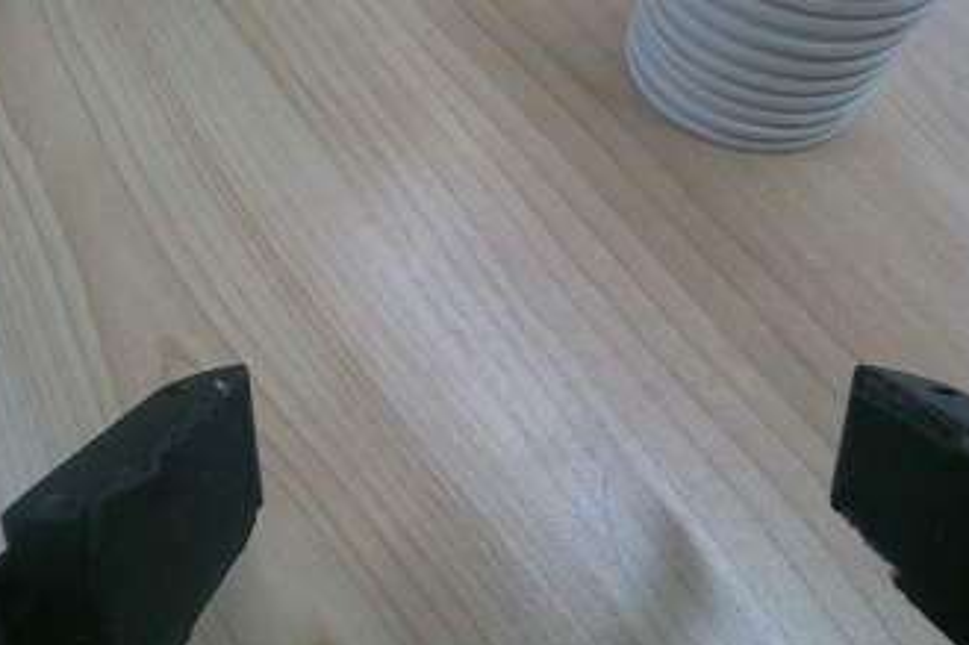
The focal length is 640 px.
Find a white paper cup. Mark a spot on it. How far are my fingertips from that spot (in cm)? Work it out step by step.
Where the fingertips would meet: pixel (538, 390), depth ≈ 11.2 cm
White paper cup: pixel (761, 69), depth ≈ 15.5 cm
Forward = object depth - fingertip depth = 15.5 - 11.2 = 4.3 cm
Right of the fingertips ≈ 5.8 cm
Down from the fingertips ≈ -7.6 cm
Distance = sqrt(forward^2 + right^2 + down^2) = sqrt(4.3^2 + 5.8^2 + (-7.6)^2) = 10.5 cm
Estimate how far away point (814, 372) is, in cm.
14.8
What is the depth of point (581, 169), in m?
0.17
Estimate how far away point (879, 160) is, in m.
0.18
